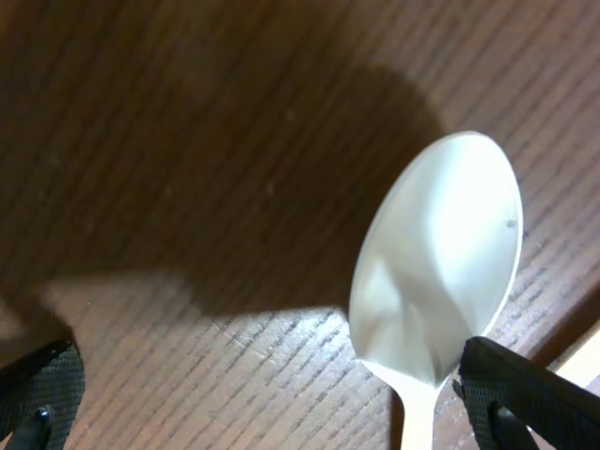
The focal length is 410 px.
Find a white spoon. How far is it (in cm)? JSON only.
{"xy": [443, 243], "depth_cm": 8.3}
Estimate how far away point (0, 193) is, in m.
0.081
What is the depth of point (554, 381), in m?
0.070
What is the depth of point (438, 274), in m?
0.085
